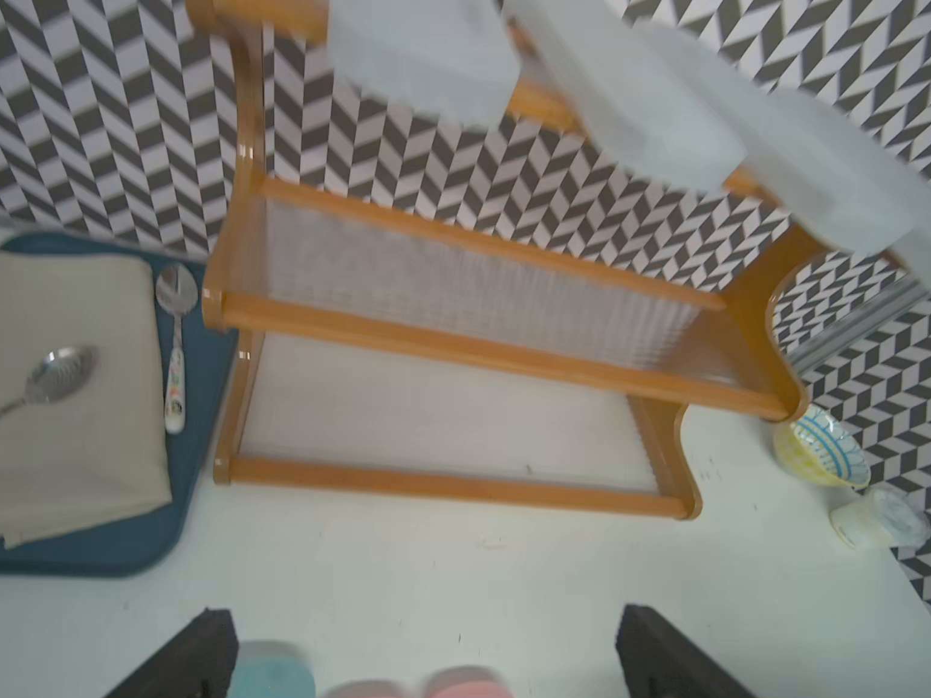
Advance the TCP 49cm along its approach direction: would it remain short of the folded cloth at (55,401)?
No
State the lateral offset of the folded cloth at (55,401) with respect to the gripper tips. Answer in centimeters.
Looks like 29.9cm to the left.
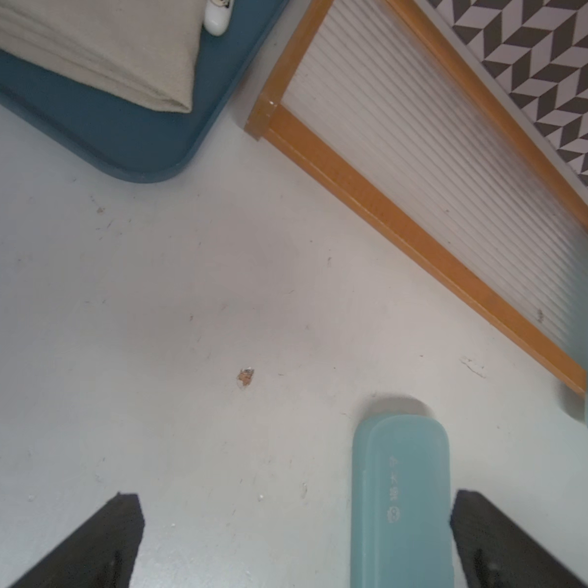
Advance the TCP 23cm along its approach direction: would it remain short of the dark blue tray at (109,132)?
No
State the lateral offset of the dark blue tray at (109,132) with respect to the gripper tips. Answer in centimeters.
Looks like 9.7cm to the left.
